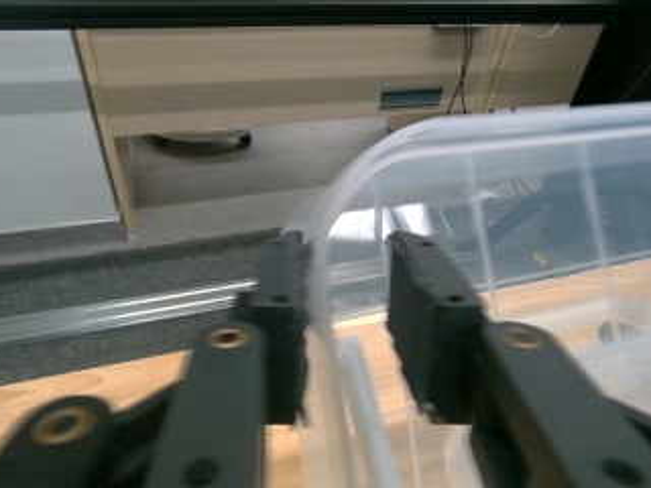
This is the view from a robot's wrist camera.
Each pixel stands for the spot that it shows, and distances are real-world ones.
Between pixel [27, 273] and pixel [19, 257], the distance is 8.1 cm.
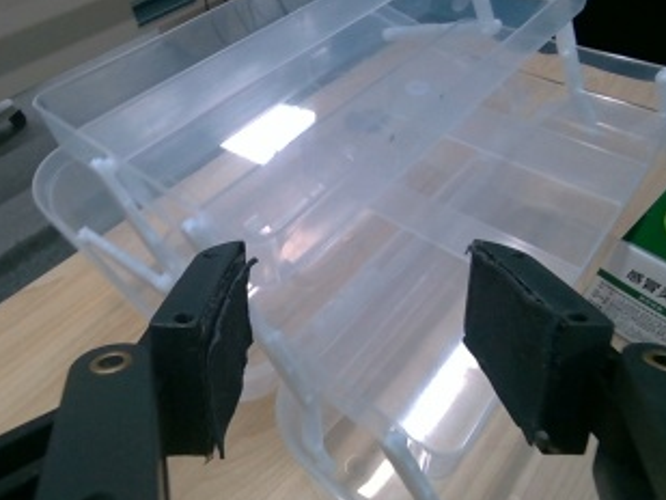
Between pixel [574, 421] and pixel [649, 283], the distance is 26.2 cm.
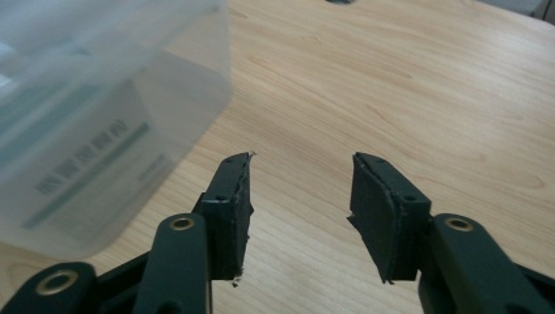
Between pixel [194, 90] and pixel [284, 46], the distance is 13.2 cm.
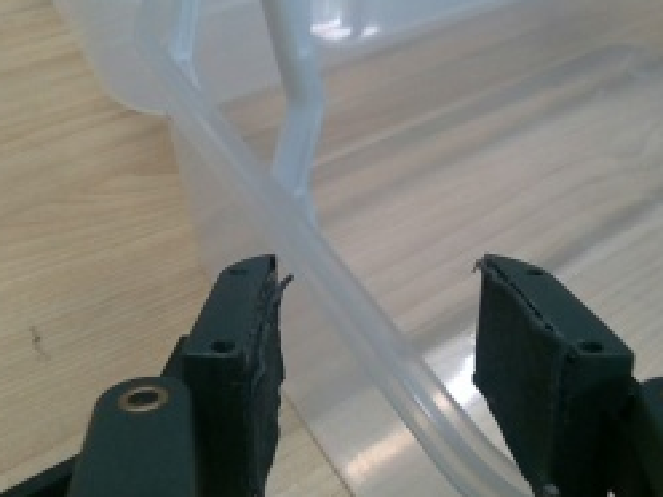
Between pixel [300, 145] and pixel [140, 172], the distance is 15.8 cm.
